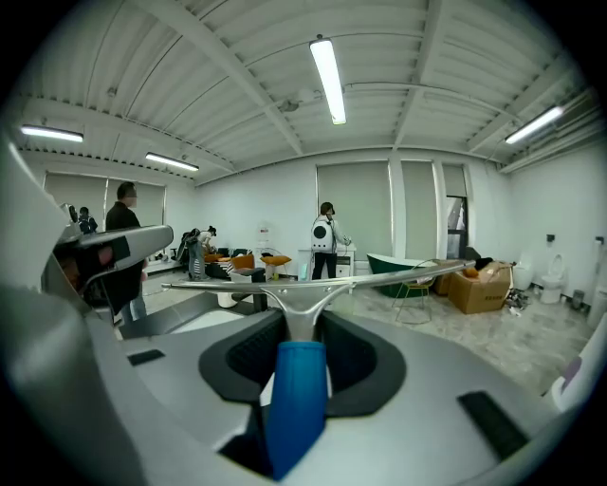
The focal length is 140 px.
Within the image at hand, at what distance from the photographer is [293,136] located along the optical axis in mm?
2230

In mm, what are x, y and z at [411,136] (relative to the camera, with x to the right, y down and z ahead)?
(2032, -1981, 1946)

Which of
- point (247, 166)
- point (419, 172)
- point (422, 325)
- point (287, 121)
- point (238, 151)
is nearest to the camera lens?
point (422, 325)

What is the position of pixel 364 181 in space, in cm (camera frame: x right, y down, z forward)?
(127.1, -123.3, 270.0)

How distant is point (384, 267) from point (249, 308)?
210.1 centimetres

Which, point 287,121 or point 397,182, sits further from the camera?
point 397,182

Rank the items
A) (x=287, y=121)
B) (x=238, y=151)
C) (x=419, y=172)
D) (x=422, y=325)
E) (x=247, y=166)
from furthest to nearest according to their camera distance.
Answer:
1. (x=247, y=166)
2. (x=238, y=151)
3. (x=419, y=172)
4. (x=287, y=121)
5. (x=422, y=325)

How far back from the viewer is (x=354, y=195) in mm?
2791

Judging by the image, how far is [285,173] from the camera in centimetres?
311.2

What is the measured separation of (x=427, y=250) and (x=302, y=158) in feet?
10.780

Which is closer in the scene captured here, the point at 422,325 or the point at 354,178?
the point at 422,325

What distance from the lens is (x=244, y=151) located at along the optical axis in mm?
2754

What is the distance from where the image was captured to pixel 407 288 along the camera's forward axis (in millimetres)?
1871

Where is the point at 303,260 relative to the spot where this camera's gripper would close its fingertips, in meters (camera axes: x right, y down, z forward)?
(0.023, 0.285, 2.413)

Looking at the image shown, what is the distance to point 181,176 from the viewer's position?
11.398ft

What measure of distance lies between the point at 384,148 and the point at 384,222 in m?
1.546

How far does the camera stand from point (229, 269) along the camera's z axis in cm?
294.3

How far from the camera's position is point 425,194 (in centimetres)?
226.5

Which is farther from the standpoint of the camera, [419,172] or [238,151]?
[238,151]

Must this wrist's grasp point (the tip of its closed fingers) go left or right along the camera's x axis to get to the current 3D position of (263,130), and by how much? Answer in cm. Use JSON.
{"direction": "left", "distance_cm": 70.1}

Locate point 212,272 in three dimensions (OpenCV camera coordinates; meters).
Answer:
(-2.183, 0.761, 3.102)

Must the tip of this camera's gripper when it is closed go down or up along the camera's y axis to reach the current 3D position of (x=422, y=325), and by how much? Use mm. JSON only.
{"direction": "down", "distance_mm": 919}

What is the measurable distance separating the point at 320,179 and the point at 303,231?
3.892 feet

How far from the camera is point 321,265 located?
2.315 meters

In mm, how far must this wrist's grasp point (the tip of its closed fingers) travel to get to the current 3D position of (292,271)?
3151

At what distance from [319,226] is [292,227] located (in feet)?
3.921

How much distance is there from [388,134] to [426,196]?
1.418 meters
